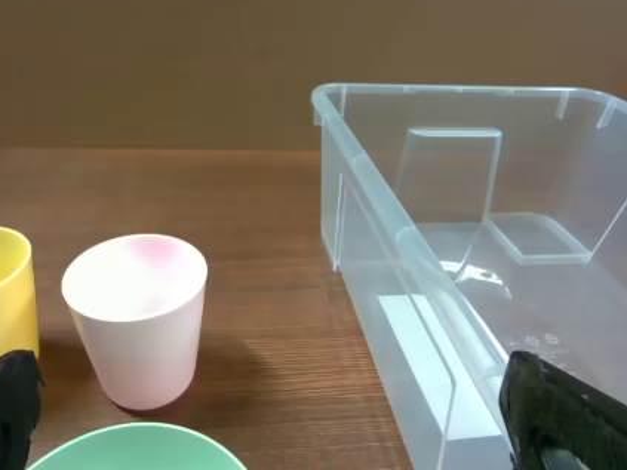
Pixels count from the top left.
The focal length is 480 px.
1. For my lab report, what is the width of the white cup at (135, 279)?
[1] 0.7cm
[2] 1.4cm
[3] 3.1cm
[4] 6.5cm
4
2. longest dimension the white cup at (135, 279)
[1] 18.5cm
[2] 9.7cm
2
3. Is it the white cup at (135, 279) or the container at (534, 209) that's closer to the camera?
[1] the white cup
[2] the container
1
